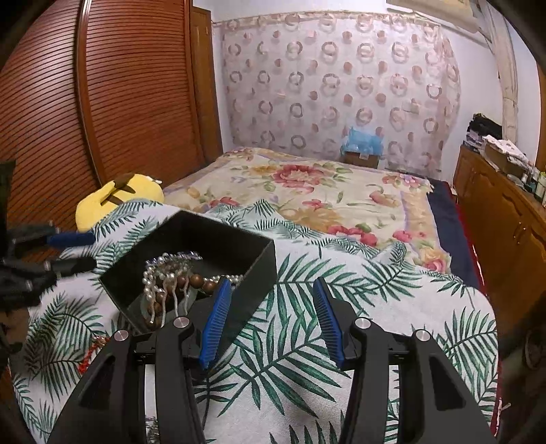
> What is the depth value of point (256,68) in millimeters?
Depth: 1596 millimetres.
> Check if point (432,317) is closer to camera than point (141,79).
yes
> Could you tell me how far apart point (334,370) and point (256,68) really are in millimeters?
Somewhere around 2242 millimetres.
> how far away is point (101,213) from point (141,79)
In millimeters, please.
About 721 millimetres, straight-line.
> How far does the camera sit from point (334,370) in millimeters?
I'd estimate 134 millimetres.
